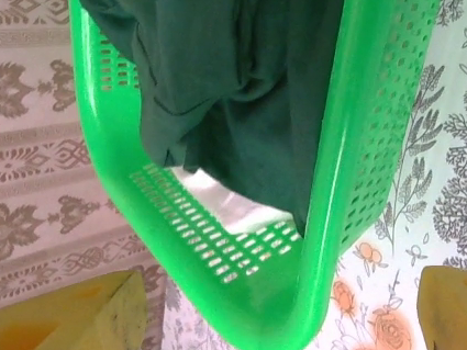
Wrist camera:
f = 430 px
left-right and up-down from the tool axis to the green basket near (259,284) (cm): left 0.9, down 9.8
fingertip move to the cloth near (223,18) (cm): left 2.0, up 4.1, forward 9.0
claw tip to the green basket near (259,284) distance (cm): 13.8
